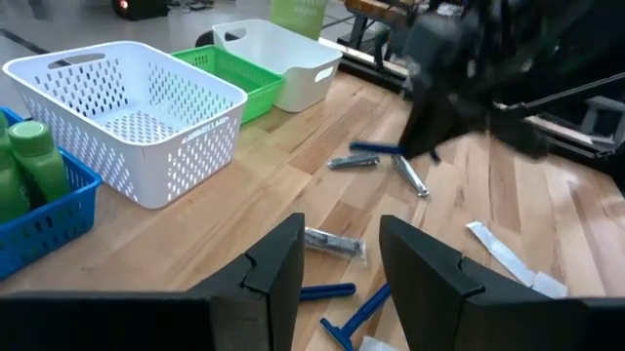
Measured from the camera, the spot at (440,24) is 23.5 centimeters away.
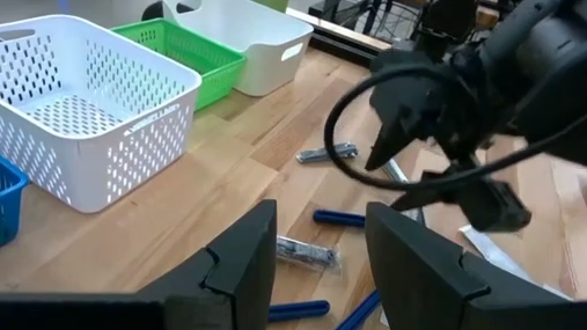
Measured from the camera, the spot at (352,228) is 36.2 centimeters away.
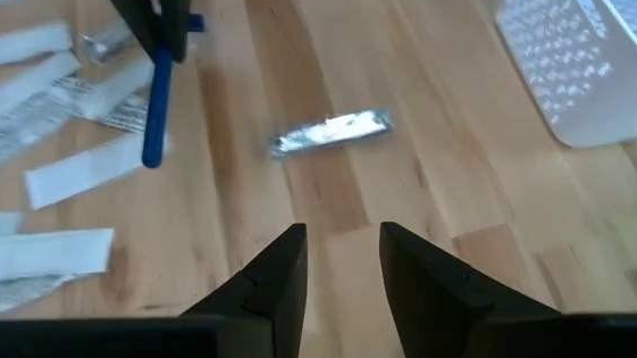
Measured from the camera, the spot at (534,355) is 4.5 centimeters away.
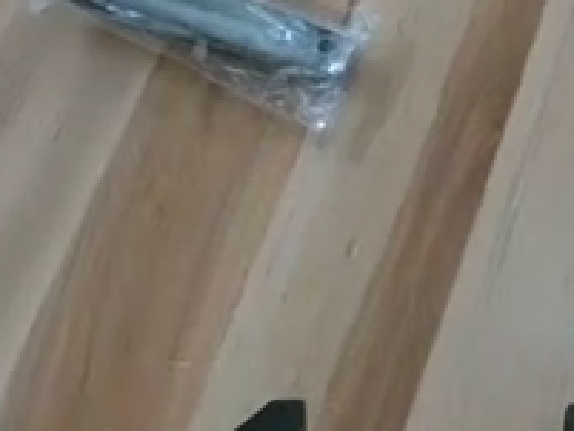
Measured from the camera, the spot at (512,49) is 21.9 centimeters away.
